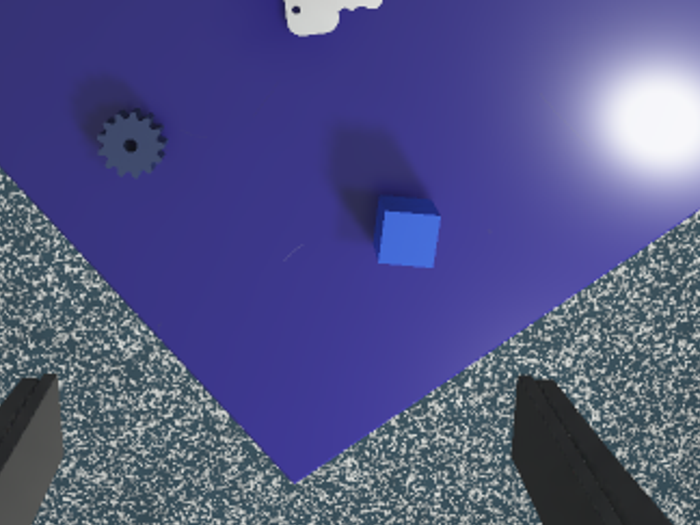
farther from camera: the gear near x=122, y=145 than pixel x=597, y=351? no
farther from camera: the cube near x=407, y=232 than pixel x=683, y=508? no
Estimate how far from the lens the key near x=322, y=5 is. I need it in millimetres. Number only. 369
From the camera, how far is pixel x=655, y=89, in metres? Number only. 0.399
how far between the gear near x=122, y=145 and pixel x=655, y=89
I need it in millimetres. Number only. 259
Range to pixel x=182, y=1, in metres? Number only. 0.367
